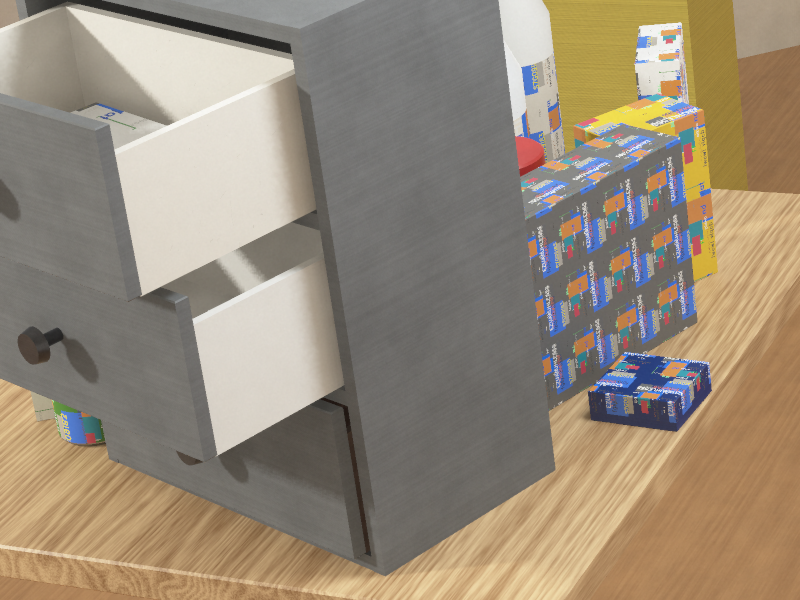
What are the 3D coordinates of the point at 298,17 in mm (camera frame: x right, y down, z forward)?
(-68, -190, 1763)

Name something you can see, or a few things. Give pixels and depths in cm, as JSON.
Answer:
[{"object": "box", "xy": [608, 254], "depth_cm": 212.5}]

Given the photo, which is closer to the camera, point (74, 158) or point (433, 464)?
point (74, 158)

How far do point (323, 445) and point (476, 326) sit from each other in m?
0.146

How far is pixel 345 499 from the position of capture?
1898 mm

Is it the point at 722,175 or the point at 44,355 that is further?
the point at 722,175

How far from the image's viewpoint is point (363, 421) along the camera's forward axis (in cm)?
186.6

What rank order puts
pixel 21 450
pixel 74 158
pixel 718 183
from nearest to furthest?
pixel 74 158 < pixel 21 450 < pixel 718 183

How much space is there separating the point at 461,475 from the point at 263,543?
16.2cm

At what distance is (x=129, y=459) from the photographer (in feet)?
6.882

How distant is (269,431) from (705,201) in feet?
1.747

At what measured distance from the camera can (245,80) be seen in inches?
72.73

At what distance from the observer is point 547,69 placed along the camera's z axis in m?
2.431

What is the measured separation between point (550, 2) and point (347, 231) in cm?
233.2

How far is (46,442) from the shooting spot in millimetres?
2186

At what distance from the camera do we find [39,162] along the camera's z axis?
1724mm

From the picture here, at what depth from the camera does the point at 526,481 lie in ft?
6.588

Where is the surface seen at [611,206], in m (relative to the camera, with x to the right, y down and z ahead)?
(0.171, -0.076, 2.114)
